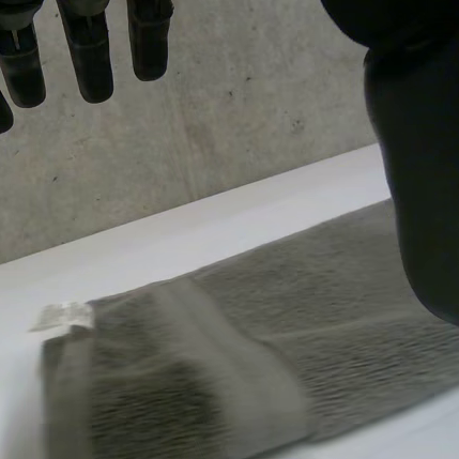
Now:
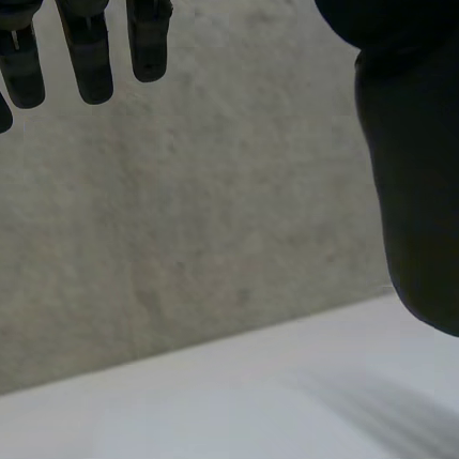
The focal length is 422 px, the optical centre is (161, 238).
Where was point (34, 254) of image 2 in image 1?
[75, 89]
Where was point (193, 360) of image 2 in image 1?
[254, 189]
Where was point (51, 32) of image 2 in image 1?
out of view
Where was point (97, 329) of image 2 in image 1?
[150, 169]
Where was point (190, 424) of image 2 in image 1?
[271, 222]
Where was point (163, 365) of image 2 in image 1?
[223, 198]
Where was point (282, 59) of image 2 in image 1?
out of view
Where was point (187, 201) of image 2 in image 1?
[231, 20]
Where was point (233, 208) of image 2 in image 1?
[281, 25]
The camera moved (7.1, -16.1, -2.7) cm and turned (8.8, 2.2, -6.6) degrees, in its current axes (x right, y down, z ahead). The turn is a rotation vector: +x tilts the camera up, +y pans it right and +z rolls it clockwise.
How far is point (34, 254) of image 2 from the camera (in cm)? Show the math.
In image 1: (75, 89)
Lens distortion: small
With the camera's turn undone = (75, 89) rotated by (-8.8, -2.2, 6.6) degrees = (76, 148)
Shift in y = 148 − 254 = -106 px
Pixels from centre = 148 − 238 = -90 px
Depth = (focal length × move down − pixels from centre × move ahead) ÷ shift = (422 × (-16.1) − (-90) × (-2.7)) ÷ (-106) = (-6794.2 − 243) ÷ (-106) = -7037.2 ÷ (-106) = 66.4 cm
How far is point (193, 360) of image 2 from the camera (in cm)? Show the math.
In image 1: (254, 189)
Lens distortion: small
With the camera's turn undone = (254, 189) rotated by (-8.8, -2.2, 6.6) degrees = (238, 264)
Shift in y = 264 − 360 = -96 px
Pixels from centre = 264 − 238 = 26 px
Depth = (focal length × move down − pixels from centre × move ahead) ÷ shift = (422 × (-16.1) − 26 × (-2.7)) ÷ (-96) = (-6794.2 − (-70.2)) ÷ (-96) = -6724 ÷ (-96) = 70.0 cm
